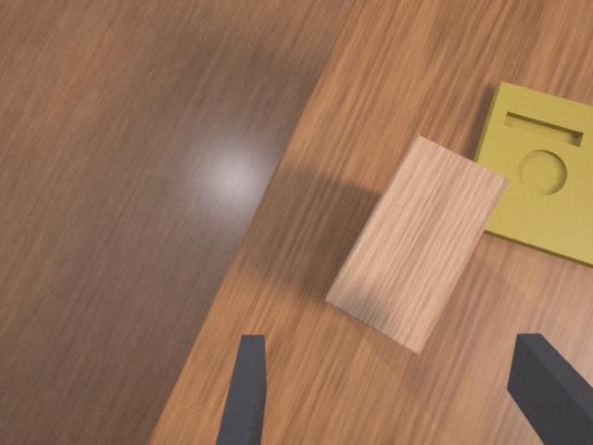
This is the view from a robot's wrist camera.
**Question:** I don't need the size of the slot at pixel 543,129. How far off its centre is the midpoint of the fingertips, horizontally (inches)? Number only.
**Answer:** 7.6

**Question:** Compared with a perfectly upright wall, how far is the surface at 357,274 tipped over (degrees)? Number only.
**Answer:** 90

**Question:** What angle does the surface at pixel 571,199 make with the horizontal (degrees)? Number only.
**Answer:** 0

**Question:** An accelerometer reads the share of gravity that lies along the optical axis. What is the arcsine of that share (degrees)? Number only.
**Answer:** 80

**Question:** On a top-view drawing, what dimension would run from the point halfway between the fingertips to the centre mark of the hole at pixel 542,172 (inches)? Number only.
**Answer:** 6.6

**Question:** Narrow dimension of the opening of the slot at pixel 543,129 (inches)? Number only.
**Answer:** 0.4

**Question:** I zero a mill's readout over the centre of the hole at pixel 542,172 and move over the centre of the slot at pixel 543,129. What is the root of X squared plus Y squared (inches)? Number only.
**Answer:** 1.3

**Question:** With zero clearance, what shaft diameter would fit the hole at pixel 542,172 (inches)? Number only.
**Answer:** 1.3

